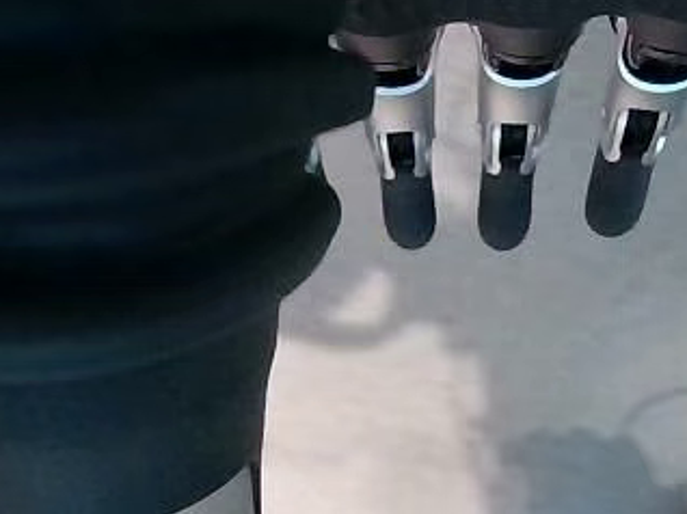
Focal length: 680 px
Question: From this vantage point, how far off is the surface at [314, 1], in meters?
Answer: ~0.067 meters

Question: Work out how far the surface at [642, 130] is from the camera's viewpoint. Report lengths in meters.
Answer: ~0.153 meters

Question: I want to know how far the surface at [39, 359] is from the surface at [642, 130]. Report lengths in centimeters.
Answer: ~13.3 centimeters

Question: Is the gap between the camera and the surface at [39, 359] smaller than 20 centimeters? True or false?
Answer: true

